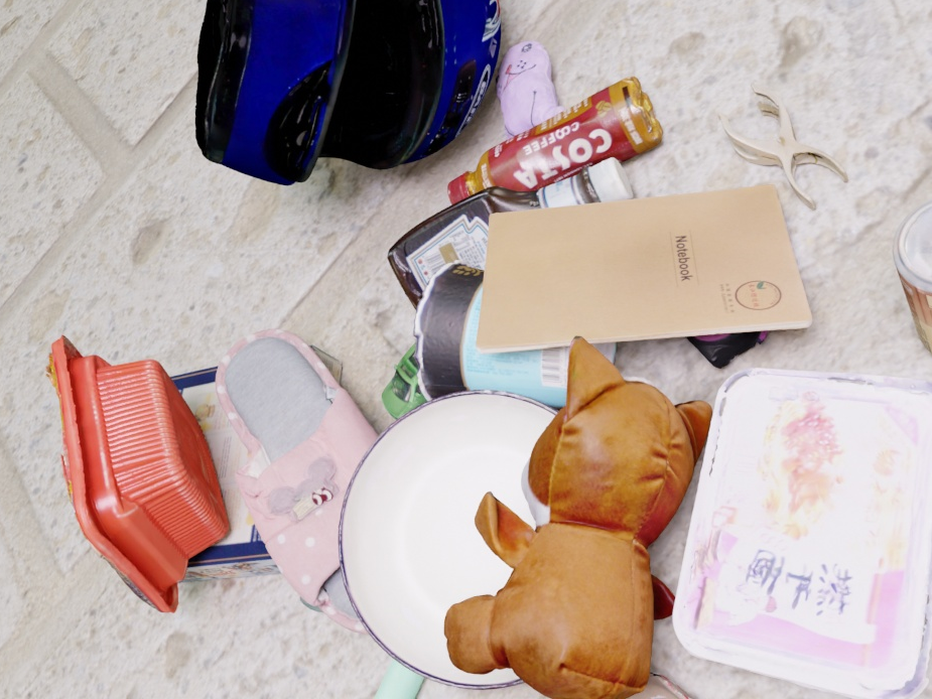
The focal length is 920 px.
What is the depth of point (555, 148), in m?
0.712
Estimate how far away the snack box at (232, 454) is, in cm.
78.7
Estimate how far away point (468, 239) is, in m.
0.698
